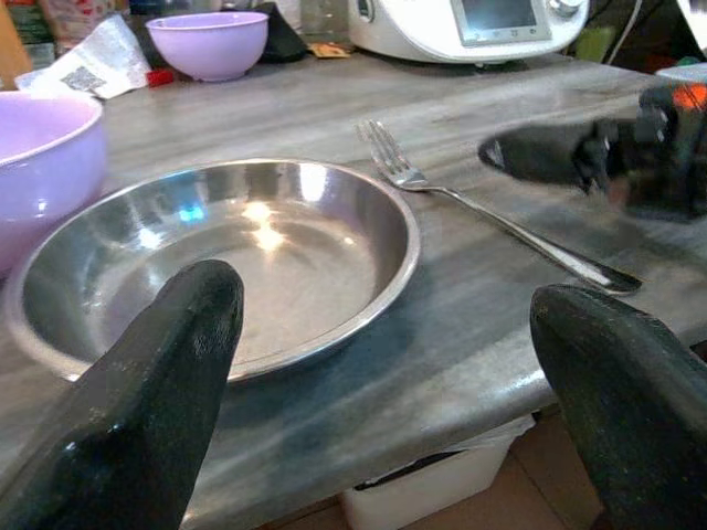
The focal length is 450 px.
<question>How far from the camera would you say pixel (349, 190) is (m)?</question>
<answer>0.229 m</answer>
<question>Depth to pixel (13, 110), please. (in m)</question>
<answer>0.252 m</answer>
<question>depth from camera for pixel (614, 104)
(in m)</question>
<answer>0.416 m</answer>
